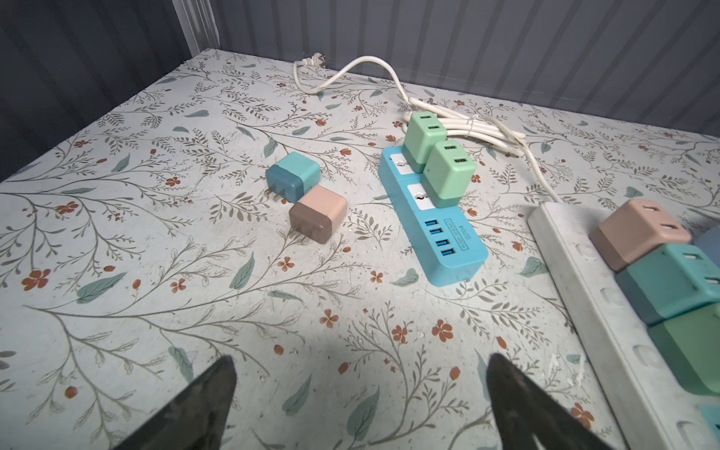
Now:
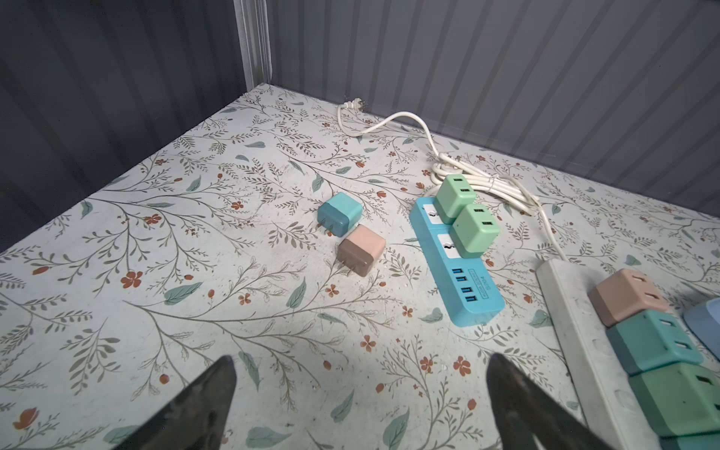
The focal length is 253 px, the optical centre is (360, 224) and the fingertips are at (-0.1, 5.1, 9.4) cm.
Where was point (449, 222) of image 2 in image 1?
[420, 170]
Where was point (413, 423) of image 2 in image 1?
[384, 404]
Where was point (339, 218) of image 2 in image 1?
[290, 181]
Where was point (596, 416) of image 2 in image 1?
[613, 380]
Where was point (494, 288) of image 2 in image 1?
[476, 237]
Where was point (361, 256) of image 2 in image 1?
[315, 219]
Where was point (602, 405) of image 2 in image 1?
[620, 366]
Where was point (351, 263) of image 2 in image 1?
[306, 230]
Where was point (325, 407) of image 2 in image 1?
[276, 399]
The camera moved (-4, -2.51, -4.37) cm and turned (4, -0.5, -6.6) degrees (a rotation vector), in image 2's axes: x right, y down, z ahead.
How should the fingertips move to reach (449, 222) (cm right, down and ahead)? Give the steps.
Same point in image 1: (420, 170)
Lens distortion: small, but non-square pixels can throw off triangulation
Depth by eye ≈ 31.7 cm
Right of the camera = (x − centre x) × depth / focal length = (449 − 360) × 31.7 / 253 = 11.2 cm
Down from the camera = (y − centre y) × depth / focal length = (222 − 224) × 31.7 / 253 = -0.3 cm
Offset = (right, down, depth) − fingertips = (11.2, -0.3, 31.7) − (-0.1, 5.1, 9.4) = (11.3, -5.4, 22.3) cm
Between the fingers? no
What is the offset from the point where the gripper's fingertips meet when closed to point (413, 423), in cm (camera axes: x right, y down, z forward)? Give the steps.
Same point in image 1: (384, 404)
Lens distortion: small
Corrected for the turn = (384, 404) rotated by (-4, 0.5, 6.6) degrees = (365, 434)
Disparity in x = 365 − 413 = -48 px
Pixels from centre = 365 − 360 = 5 px
Depth = (focal length × move right − pixels from centre × move ahead) / disparity = (253 × (-4) − 5 × (-4.37)) / (-48) = (-1012 − (-21.85)) / (-48) = -990.15 / (-48) = 20.6 cm
Right of the camera ≈ 4.3 cm
Down from the camera ≈ 15.1 cm
Offset = (right, down, depth) − fingertips = (4.3, 15.1, 20.6) − (-0.1, 5.1, 9.4) = (4.4, 10.0, 11.2) cm
Between the fingers? no
